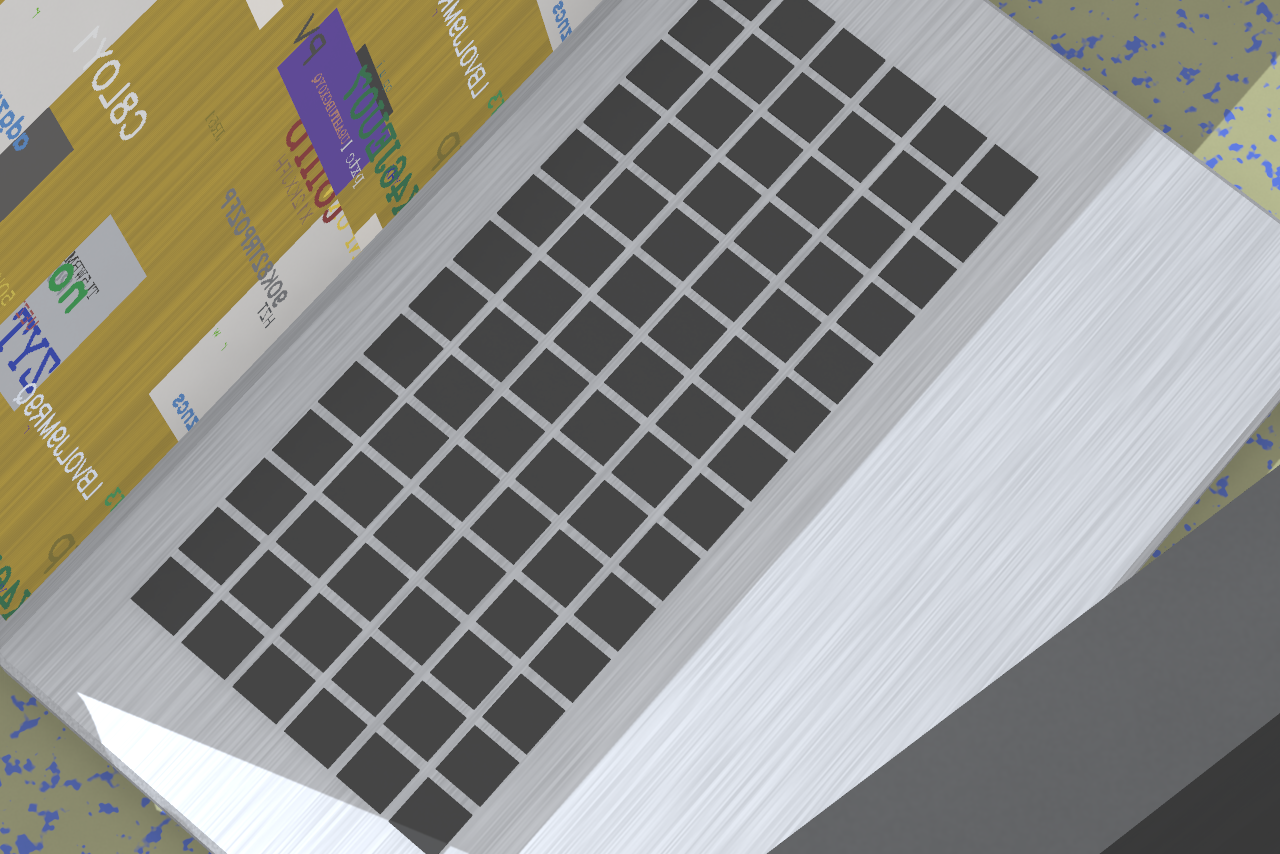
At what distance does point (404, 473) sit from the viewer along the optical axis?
34.28 inches

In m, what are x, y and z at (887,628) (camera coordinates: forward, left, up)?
(0.859, -0.068, -0.055)

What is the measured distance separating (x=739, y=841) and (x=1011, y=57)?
24.7 centimetres

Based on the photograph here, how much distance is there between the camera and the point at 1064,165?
35.68 inches

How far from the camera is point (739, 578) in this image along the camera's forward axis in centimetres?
86.3

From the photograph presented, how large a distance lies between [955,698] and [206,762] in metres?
0.204

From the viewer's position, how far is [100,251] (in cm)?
78.8

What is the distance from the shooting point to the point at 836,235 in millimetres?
897

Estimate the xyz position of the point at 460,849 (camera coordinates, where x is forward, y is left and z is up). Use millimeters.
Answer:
(837, 48, -113)

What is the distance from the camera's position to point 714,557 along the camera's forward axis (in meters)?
0.865

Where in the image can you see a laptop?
[580, 399]

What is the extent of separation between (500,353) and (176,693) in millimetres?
131

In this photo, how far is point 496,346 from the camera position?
88.4 cm

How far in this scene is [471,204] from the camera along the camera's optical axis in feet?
2.949

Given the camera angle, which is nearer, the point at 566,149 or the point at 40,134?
the point at 40,134

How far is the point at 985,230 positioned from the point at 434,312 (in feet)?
0.524

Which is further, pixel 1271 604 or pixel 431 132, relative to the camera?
pixel 431 132

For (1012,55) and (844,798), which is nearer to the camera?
(844,798)
